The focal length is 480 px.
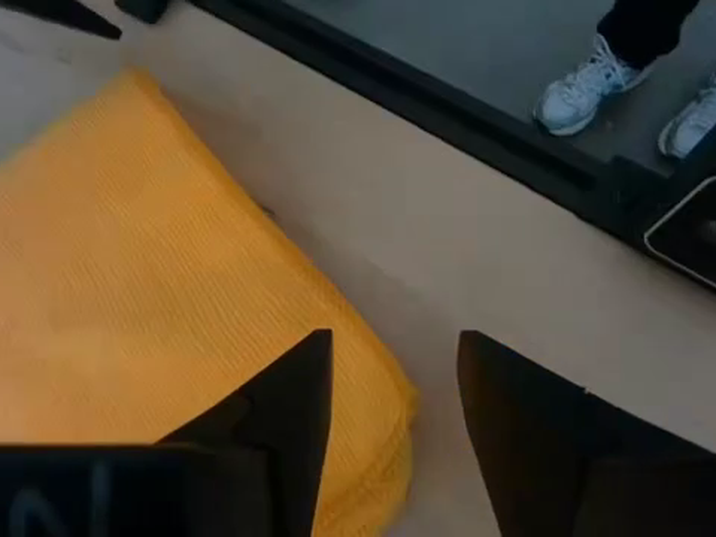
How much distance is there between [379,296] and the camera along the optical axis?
16.0 centimetres

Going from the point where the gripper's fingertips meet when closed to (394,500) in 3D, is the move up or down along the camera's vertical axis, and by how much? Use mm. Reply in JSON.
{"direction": "down", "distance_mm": 47}

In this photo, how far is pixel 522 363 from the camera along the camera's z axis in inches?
3.40

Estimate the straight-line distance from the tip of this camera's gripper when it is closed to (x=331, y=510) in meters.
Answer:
0.059

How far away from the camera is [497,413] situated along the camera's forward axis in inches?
3.27

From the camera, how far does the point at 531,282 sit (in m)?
0.152

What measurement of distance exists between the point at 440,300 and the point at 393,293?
16 mm

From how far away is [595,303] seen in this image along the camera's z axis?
146mm

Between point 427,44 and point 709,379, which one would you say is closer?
point 709,379

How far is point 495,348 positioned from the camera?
93 mm

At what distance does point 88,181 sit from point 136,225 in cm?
3.0

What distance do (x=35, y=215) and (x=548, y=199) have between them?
188 millimetres

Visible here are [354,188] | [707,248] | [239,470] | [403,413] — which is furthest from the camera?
[354,188]

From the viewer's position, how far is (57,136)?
19.3cm

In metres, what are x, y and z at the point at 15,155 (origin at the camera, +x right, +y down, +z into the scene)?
(-0.138, -0.045, 0.194)

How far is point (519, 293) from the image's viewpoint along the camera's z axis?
15.1cm

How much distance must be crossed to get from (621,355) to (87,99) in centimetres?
23.4

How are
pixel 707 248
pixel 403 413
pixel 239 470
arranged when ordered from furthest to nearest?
pixel 403 413 > pixel 707 248 > pixel 239 470

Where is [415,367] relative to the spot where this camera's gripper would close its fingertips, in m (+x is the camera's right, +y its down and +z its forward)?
(0.007, 0.011, 0.041)

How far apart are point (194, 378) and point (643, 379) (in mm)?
137

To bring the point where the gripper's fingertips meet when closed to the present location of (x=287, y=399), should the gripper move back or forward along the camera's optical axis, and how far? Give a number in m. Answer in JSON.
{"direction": "back", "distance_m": 0.039}

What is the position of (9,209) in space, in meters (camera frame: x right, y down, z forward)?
(-0.135, -0.023, 0.187)

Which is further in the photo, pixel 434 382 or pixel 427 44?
pixel 427 44

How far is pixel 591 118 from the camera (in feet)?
0.542

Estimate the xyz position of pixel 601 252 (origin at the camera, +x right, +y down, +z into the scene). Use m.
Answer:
(0.077, -0.005, 0.150)

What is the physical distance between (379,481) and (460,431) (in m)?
0.028
